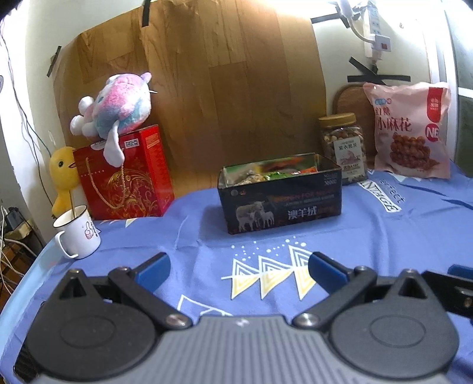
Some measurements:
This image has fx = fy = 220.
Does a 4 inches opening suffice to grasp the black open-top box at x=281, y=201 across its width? No.
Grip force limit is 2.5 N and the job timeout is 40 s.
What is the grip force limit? 2.5 N
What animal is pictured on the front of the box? The front of the box shows an elephant.
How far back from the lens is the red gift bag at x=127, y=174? 17 inches.
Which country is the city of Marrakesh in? Morocco
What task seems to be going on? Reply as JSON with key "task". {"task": "unclear, possibly picking up or placing items on a table"}
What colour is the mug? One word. White
